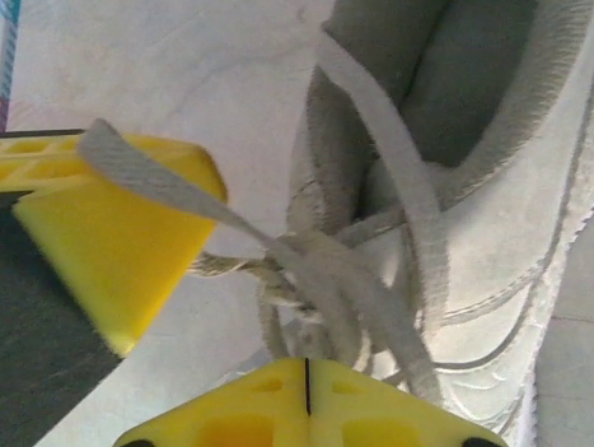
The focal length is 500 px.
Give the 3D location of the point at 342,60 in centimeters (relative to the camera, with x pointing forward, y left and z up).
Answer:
(12.1, -1.1, 4.0)

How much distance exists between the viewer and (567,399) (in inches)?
6.97

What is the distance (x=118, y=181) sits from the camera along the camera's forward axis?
0.295 feet

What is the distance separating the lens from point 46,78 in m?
0.454

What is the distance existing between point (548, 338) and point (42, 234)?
0.171 metres

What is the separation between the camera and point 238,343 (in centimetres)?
28.4

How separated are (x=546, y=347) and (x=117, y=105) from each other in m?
0.324

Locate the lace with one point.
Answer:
(139, 176)

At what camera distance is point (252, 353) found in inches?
10.89

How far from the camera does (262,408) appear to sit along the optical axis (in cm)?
7.4

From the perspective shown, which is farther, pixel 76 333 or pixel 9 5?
pixel 9 5

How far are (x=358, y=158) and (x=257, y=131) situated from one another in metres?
0.151

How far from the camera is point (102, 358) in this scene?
0.093 m

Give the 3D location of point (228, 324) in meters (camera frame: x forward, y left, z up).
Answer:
(0.290, 0.039, -0.057)

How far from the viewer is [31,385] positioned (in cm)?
9.2

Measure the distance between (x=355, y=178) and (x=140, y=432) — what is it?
0.085m

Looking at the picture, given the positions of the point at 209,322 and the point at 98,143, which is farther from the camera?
the point at 209,322

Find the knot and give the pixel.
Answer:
[303,273]

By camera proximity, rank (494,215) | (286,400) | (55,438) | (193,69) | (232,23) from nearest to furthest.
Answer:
1. (286,400)
2. (494,215)
3. (232,23)
4. (193,69)
5. (55,438)
